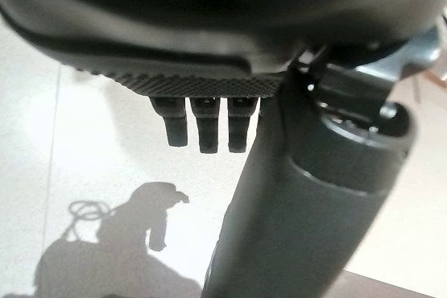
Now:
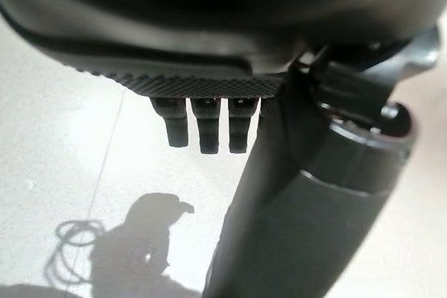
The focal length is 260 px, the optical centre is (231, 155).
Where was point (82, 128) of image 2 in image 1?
[21, 150]
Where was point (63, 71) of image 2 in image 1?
out of view
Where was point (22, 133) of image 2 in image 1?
out of view
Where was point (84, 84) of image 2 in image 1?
[13, 103]
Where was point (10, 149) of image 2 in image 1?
out of view
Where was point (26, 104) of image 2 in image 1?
out of view
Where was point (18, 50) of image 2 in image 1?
out of view
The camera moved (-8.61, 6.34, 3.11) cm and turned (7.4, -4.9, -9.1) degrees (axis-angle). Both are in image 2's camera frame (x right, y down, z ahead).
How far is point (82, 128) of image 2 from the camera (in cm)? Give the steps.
Same point in image 1: (21, 150)
Lens distortion: small
Corrected for the turn = (21, 150) rotated by (-7.4, 4.9, 9.1) degrees = (56, 153)
Parallax in x = 56 − 82 = -26 px
Pixels from centre = 56 − 231 = -175 px
Depth = (focal length × move right − pixels from centre × move ahead) ÷ parallax = (260 × (-8.61) − (-175) × 3.11) ÷ (-26) = (-2238.6 − (-544.25)) ÷ (-26) = -1694.35 ÷ (-26) = 65.2 cm
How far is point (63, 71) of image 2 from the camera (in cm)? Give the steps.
Same point in image 1: out of view, so can't triangulate
Depth ≈ 70.9 cm
